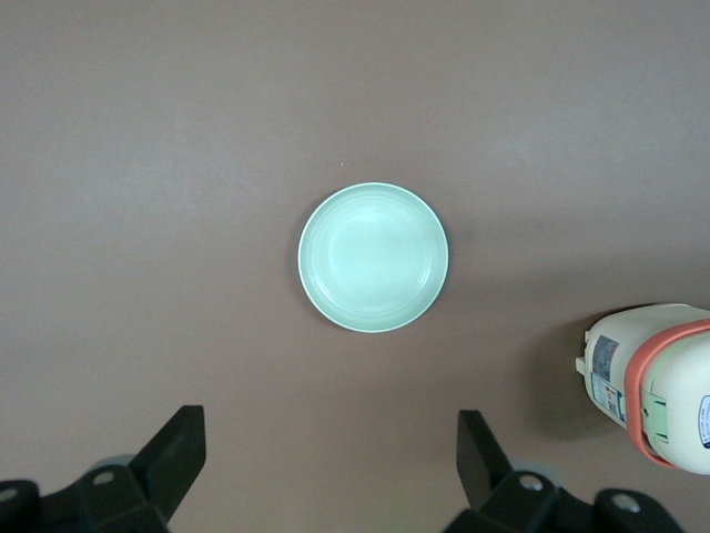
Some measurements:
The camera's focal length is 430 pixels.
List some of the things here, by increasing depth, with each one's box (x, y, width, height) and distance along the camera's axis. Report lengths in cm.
- white rice cooker: [576, 304, 134, 170]; 43.8 cm
- mint green plate: [298, 183, 150, 150]; 55.4 cm

